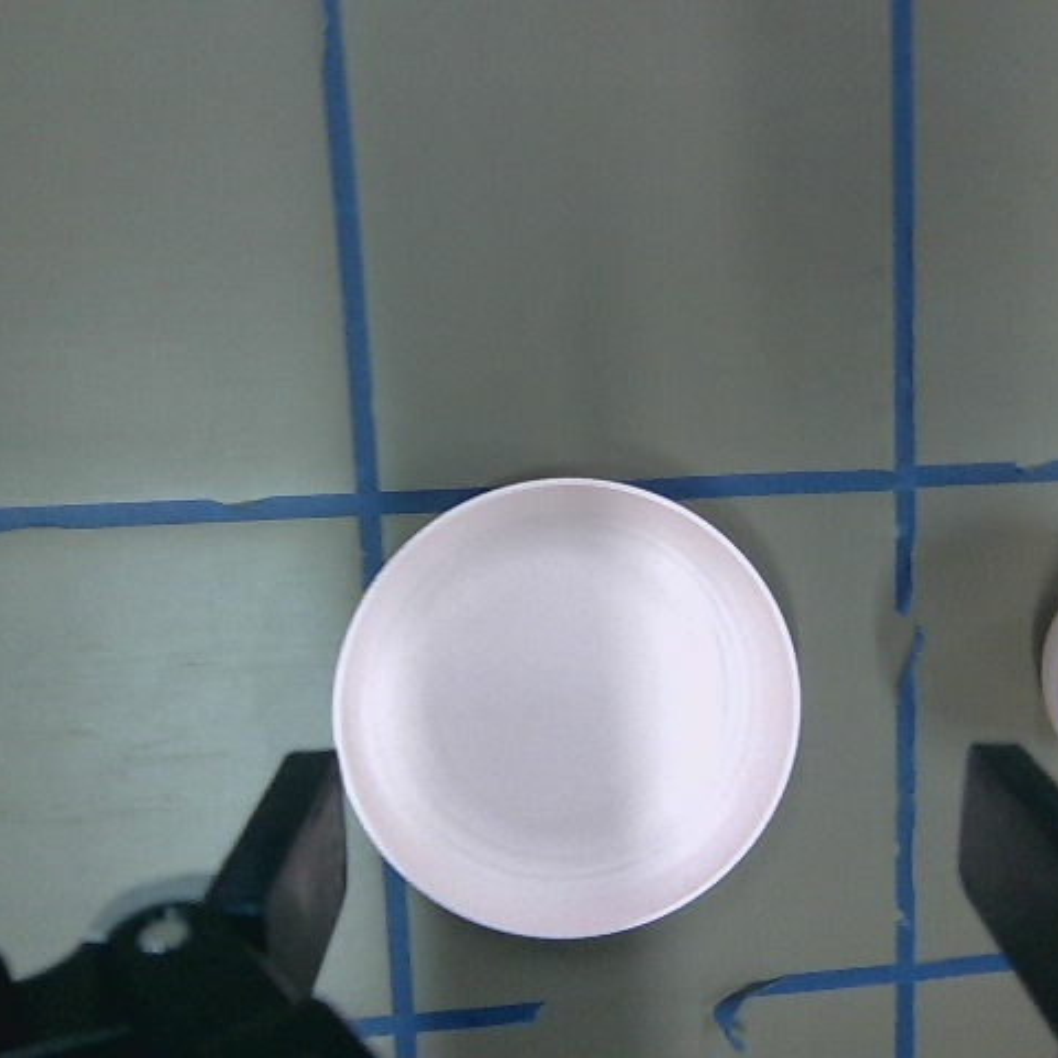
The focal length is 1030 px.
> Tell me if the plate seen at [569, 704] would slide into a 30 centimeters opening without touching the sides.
Yep.
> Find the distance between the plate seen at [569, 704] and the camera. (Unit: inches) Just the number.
18
